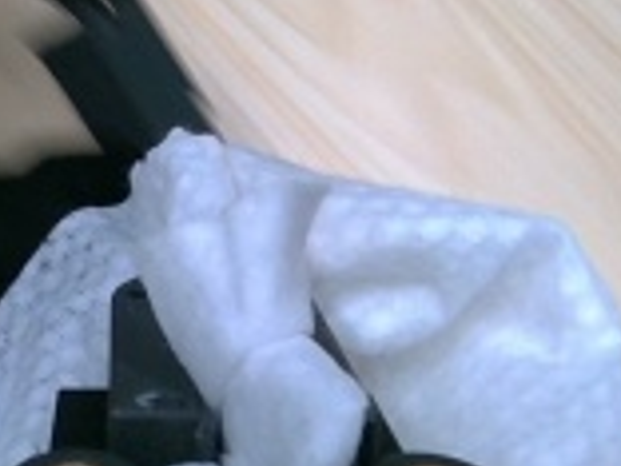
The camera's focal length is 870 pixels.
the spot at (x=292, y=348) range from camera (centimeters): 7.8
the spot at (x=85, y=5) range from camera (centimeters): 12.0
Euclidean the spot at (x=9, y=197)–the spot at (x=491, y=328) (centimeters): 6.7
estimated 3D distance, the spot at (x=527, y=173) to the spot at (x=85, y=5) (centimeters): 10.1
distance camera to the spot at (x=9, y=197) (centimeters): 11.9
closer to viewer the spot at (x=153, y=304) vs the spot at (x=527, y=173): spot at (x=153, y=304)
